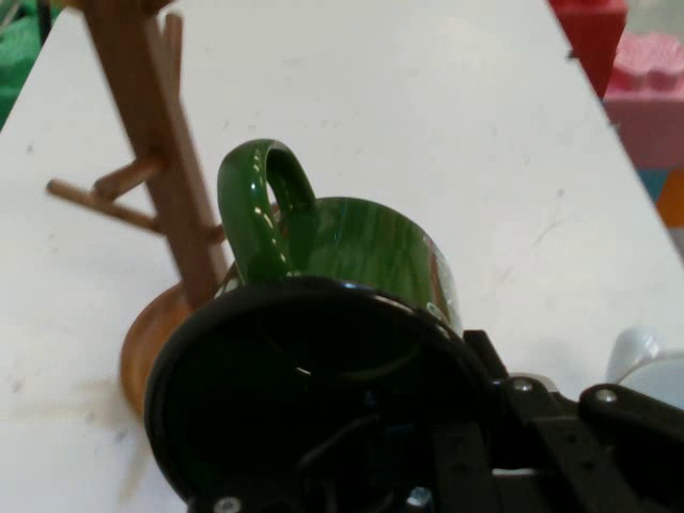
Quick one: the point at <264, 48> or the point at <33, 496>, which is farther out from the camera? The point at <264, 48>.
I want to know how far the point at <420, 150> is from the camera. About 0.605 metres.
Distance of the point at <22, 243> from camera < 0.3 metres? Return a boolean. False
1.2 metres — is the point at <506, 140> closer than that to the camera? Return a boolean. True
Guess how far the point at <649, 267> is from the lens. About 0.495 metres.
